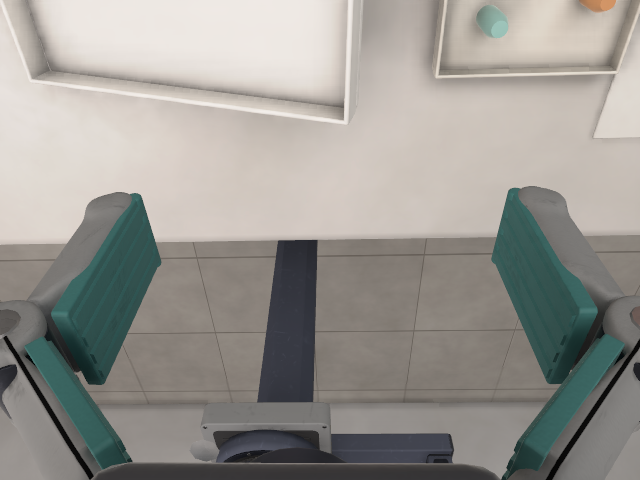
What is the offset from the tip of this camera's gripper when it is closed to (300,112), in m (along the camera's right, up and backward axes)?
(-0.020, 0.117, -0.325)

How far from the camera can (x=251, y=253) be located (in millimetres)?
1707

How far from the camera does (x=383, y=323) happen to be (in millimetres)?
1925

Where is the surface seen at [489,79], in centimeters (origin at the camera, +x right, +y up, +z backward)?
(19.7, 18.7, -56.6)

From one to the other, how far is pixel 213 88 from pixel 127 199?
40.8 centimetres

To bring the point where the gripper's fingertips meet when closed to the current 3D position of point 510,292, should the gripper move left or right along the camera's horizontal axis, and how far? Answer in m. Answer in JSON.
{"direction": "right", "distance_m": 0.048}

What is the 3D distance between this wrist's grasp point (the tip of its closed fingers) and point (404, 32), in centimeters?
46.6

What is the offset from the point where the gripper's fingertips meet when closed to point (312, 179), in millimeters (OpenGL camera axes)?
(-11, 77, -518)

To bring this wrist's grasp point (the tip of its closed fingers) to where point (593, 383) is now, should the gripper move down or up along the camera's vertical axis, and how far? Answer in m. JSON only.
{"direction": "down", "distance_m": 0.028}

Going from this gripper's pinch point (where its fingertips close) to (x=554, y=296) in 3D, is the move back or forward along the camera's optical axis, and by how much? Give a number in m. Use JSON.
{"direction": "back", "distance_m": 0.035}

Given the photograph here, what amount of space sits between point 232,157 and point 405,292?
1.29m

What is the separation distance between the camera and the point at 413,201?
67.4cm

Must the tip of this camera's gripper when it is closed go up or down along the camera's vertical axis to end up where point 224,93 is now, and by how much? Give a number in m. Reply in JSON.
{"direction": "up", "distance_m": 0.146}

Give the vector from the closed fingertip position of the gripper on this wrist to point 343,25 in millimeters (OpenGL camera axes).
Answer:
(19, 183, -289)

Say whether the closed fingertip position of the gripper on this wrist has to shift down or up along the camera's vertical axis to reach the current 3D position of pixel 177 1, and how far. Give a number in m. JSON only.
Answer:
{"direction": "up", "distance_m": 0.220}

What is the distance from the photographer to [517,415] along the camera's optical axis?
2.19m

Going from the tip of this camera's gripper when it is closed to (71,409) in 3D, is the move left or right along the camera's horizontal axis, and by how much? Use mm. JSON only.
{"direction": "left", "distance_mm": 41}

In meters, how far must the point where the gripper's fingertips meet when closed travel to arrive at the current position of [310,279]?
0.88

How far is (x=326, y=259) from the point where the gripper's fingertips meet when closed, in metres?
1.59

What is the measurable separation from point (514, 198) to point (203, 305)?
183.9 centimetres
